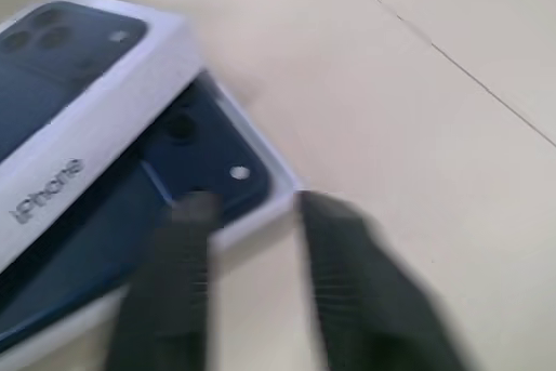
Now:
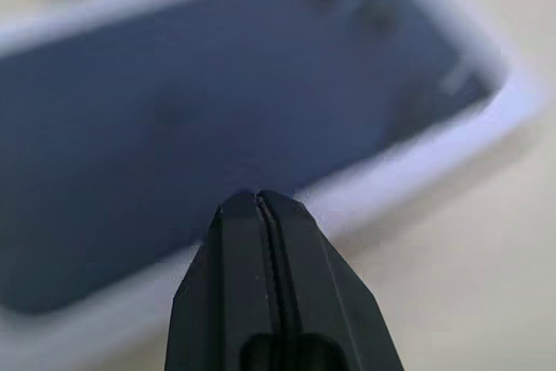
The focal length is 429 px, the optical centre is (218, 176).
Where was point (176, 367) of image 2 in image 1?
on the gripper
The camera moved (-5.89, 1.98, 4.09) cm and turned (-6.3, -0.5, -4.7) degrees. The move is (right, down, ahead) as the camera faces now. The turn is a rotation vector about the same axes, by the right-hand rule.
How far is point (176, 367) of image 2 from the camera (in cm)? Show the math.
Same point in image 1: it moves with the camera, so can't triangulate
Estimated depth ≈ 5.8 cm
